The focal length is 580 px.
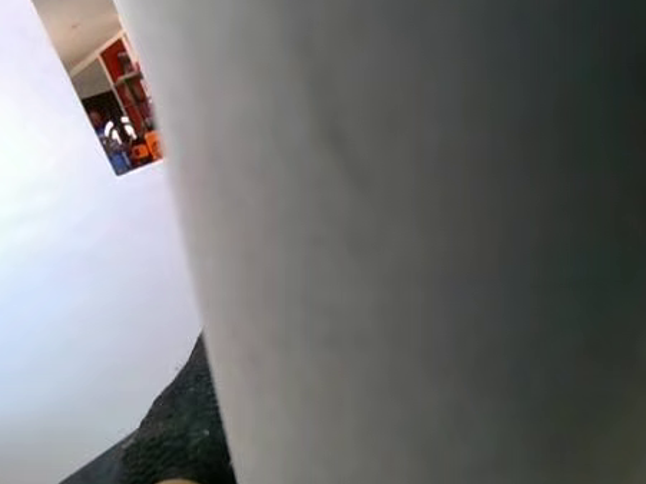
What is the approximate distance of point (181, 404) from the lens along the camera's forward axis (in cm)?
7.2

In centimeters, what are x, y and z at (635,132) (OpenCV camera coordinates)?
(2.4, -0.8, 4.4)

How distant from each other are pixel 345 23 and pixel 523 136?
0.054 feet

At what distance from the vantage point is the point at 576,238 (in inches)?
1.83

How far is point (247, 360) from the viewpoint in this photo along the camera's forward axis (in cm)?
6.2

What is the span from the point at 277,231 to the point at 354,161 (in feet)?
0.034

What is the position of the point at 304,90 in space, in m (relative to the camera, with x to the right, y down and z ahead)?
(-0.002, -0.012, 0.048)

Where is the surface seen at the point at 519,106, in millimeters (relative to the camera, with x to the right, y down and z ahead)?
(15, -10, 44)

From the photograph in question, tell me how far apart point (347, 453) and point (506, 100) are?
0.039 metres

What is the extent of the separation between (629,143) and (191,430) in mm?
57

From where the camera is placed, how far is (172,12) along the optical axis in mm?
53

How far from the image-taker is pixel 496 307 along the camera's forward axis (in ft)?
0.163

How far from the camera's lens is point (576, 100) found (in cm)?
4.3

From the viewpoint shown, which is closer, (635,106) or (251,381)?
(635,106)

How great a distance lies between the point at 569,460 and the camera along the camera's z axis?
0.186 ft

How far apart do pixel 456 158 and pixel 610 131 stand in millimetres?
12

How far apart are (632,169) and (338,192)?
0.024 m

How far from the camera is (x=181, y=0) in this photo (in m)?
0.052

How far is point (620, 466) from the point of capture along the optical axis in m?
0.058
